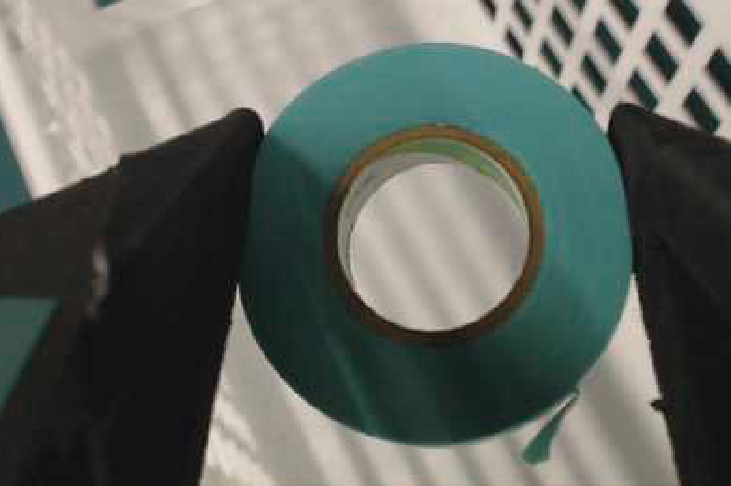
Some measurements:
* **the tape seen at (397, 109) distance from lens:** 14.8 cm.
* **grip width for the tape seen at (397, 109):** 4.4 cm.
